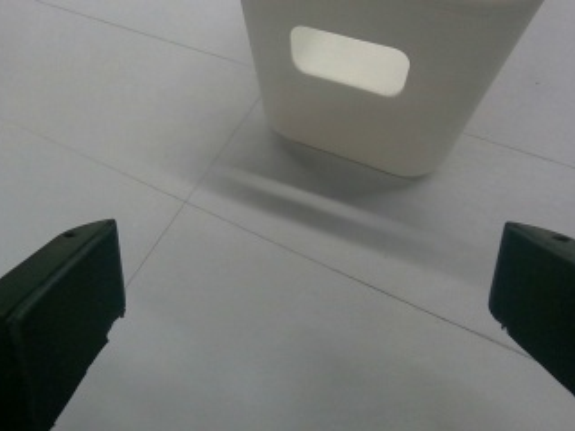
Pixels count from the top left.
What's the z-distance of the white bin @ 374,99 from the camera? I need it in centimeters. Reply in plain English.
The distance between the lens and the white bin @ 374,99 is 14.7 cm.
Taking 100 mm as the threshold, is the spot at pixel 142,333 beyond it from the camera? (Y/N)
Y.
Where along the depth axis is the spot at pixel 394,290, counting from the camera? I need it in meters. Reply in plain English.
The distance between the lens and the spot at pixel 394,290 is 0.164 m.
